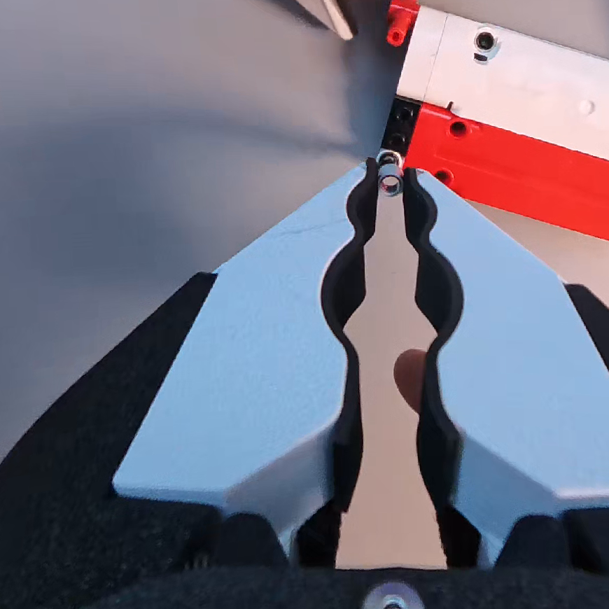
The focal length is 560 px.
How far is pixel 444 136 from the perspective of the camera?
0.148 metres

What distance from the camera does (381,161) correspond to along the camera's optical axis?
15.5cm

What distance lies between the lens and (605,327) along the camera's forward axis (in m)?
0.081

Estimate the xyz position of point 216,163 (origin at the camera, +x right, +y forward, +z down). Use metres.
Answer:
(-0.025, 0.174, -0.045)

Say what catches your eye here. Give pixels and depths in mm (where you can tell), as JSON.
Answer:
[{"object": "red-and-white panel sub-assembly", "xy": [561, 132], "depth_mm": 141}, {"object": "gray pin", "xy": [388, 174]}]

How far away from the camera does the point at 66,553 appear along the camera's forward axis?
6.7cm

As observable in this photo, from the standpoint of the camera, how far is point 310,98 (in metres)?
0.165

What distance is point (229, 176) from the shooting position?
0.175m

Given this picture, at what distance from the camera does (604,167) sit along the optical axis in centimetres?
14.3

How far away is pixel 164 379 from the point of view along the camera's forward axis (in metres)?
0.083
